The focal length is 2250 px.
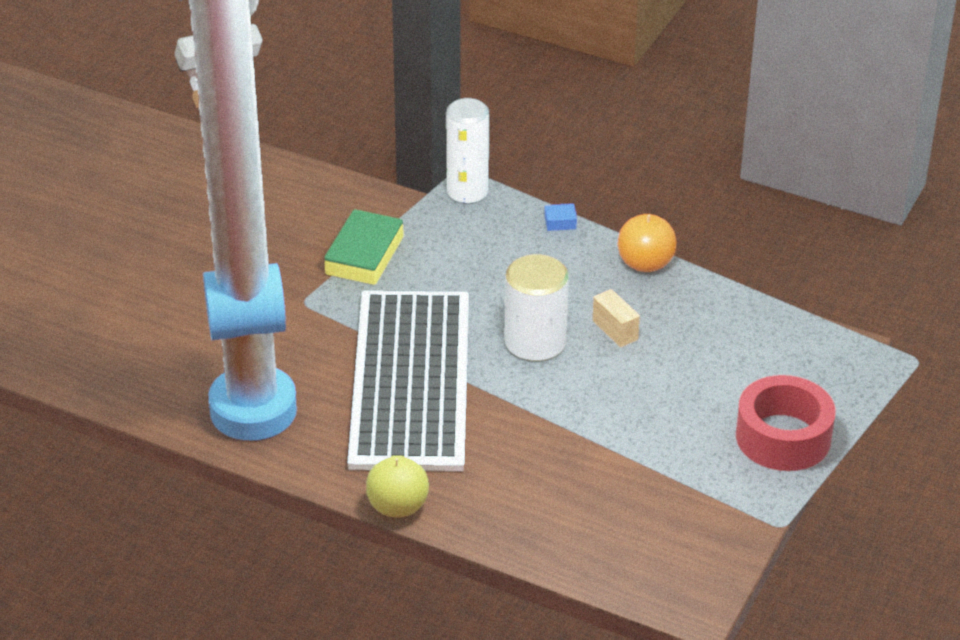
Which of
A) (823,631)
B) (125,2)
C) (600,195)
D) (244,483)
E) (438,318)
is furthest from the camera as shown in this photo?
(125,2)

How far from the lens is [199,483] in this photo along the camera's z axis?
11.812 ft

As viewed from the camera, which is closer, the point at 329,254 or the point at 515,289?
the point at 515,289

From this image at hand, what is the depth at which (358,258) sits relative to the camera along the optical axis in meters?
2.79

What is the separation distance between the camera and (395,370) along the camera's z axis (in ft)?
8.70

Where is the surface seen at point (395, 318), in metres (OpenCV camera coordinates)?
(-0.102, -0.002, 2.719)

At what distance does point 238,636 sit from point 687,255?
1.17 metres

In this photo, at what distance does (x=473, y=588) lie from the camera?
343.1 cm

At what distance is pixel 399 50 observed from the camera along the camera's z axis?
156.76 inches

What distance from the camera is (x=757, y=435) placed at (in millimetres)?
2530

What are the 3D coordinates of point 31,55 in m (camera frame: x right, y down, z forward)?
(-0.900, -0.531, 4.521)

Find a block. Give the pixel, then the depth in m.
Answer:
(560,217), 2.869 m

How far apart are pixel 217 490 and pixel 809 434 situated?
4.373 ft

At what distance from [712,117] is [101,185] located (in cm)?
172.2

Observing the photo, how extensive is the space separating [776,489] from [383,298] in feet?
1.80

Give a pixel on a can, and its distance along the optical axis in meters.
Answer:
[467, 150], 2.859 meters

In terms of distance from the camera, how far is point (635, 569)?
243.2 cm

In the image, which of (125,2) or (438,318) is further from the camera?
(125,2)

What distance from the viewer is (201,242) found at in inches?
112.47
